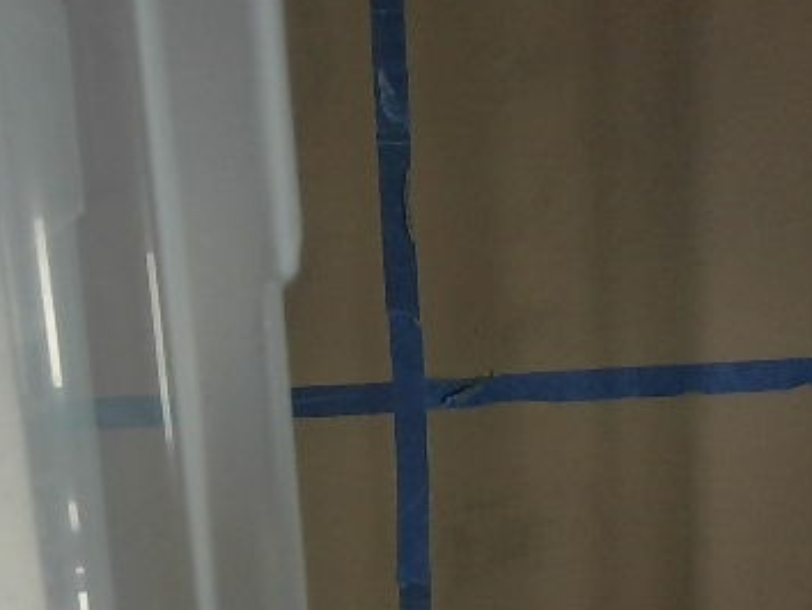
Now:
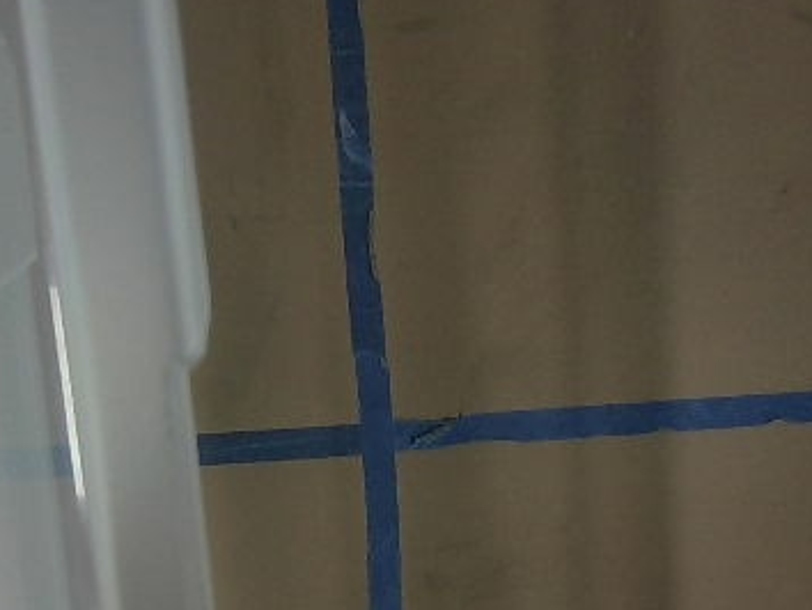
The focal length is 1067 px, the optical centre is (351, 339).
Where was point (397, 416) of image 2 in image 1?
[429, 375]
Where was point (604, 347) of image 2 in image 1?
[634, 309]
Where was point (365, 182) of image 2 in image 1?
[402, 141]
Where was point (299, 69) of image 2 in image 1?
[339, 28]
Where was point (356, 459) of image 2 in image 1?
[388, 417]
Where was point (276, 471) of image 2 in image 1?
[308, 428]
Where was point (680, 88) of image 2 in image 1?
[716, 52]
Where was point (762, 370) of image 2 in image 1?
[790, 334]
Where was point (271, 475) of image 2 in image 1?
[303, 432]
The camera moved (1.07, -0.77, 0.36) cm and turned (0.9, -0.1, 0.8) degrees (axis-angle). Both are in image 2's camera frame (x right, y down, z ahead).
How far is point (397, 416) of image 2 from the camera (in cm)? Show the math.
Same point in image 1: (429, 375)
Lens distortion: small
Corrected for the turn = (429, 375) rotated by (-0.9, 0.1, -0.8) degrees = (432, 391)
Parallax in x = 432 - 397 = 35 px
Pixels from centre = 432 - 351 = 81 px
Depth = (focal length * move right - pixels from centre * move ahead) / parallax = (1067 * 1.07 - 81 * 0.36) / 35 = (1141.69 - 29.16) / 35 = 1112.53 / 35 = 31.8 cm
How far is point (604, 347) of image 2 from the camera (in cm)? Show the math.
Same point in image 1: (634, 309)
Lens distortion: small
Corrected for the turn = (634, 309) rotated by (-0.9, 0.1, -0.8) degrees = (636, 322)
Parallax in x = 636 - 604 = 32 px
Pixels from centre = 636 - 351 = 285 px
Depth = (focal length * move right - pixels from centre * move ahead) / parallax = (1067 * 1.07 - 285 * 0.36) / 32 = (1141.69 - 102.6) / 32 = 1039.09 / 32 = 32.5 cm
